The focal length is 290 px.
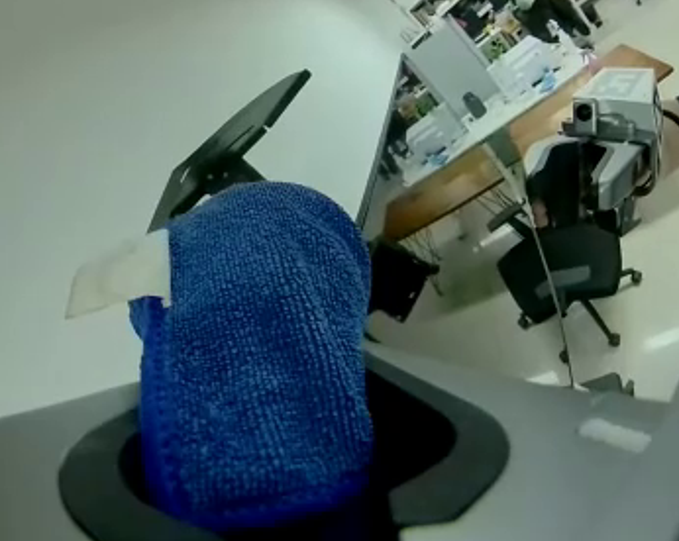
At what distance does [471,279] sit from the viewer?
233.2 centimetres

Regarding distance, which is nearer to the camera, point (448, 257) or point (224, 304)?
point (224, 304)

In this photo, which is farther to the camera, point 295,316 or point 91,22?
point 91,22

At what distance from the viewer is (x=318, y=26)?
1.366 m

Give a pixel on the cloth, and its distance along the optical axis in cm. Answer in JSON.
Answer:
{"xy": [252, 342], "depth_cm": 7.2}

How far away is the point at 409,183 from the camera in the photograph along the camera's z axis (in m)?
2.413

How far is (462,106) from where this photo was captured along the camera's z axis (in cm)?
240.1

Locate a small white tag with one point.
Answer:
[118, 279]

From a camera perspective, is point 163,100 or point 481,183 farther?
point 481,183

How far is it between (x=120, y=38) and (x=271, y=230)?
0.927 meters

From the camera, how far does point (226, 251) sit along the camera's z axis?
3.26 inches

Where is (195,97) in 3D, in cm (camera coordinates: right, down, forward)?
(-39.0, -47.4, 65.4)

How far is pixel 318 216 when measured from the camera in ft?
0.325

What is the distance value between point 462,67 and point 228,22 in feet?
7.099

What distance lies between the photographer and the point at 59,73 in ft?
1.253

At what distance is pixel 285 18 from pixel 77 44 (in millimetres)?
1105

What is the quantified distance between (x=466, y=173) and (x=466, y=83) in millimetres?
1029

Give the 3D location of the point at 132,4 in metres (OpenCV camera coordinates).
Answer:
(-0.623, -0.816, 0.534)

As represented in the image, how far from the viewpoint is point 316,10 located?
4.726 feet
